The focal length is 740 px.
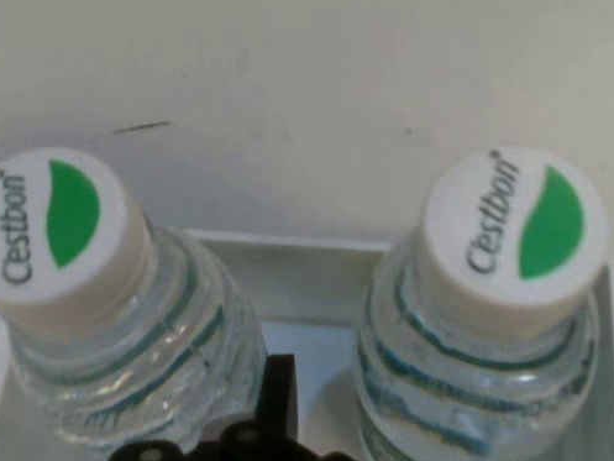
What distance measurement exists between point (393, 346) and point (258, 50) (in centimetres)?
26.5

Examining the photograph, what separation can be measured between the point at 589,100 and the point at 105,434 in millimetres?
282

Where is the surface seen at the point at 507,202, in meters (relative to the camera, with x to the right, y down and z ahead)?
(0.035, -0.005, 0.129)

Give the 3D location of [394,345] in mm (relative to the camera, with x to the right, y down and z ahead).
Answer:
(19, 25, 164)

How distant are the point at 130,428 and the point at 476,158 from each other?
0.11 meters

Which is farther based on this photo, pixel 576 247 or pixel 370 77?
pixel 370 77

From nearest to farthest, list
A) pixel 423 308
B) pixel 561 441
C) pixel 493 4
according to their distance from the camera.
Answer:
pixel 423 308
pixel 561 441
pixel 493 4

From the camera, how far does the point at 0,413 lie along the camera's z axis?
0.24 metres

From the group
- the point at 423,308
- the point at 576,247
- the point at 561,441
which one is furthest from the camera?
the point at 561,441

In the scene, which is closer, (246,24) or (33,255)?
(33,255)

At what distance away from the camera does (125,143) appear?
378 millimetres

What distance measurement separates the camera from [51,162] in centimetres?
14.2

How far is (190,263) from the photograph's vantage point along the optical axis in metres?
0.17

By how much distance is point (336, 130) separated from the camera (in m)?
0.37

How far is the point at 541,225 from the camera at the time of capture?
0.13 m

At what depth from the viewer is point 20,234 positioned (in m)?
0.14

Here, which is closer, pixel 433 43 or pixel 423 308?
pixel 423 308

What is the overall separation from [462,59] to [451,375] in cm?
25.6

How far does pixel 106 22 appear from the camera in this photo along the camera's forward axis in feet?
1.36

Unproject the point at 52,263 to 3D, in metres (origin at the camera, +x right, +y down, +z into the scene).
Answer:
(-0.045, 0.006, 0.133)

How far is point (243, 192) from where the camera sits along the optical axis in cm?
35.9

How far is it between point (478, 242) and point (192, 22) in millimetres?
318

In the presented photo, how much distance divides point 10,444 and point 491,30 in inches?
11.57
